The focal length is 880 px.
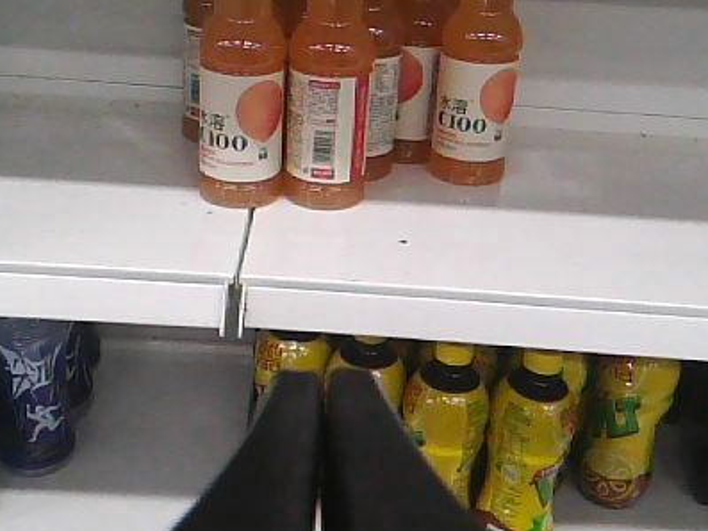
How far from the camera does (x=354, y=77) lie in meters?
0.619

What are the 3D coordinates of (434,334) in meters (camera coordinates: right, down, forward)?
(0.052, 0.044, 0.578)

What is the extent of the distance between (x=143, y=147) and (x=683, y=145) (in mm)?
502

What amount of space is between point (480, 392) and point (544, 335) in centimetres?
13.6

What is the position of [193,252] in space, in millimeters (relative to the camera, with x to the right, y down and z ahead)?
(-109, -9, 593)

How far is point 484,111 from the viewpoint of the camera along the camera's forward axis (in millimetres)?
696

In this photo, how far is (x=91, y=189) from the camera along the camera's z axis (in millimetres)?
665

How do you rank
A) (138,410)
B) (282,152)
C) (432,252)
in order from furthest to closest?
(138,410) > (282,152) > (432,252)

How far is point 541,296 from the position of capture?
57.4 cm

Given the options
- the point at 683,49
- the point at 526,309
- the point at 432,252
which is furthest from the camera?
the point at 683,49

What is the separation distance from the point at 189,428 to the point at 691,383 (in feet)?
1.617

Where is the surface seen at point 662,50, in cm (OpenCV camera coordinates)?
(29.0, -20.3, 83.7)

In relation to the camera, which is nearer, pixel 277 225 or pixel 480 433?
pixel 277 225

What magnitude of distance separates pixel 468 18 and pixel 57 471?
1.780 ft

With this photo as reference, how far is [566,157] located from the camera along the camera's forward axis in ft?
2.616

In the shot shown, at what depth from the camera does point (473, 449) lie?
2.357 ft

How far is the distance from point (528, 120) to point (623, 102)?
9.1 centimetres

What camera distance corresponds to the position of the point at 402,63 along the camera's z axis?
27.88 inches

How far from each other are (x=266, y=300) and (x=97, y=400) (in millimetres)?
416

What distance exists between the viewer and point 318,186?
2.151 feet

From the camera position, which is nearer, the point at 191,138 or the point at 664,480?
the point at 191,138

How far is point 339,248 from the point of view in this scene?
0.613 metres

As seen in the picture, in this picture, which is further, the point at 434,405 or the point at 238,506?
the point at 434,405
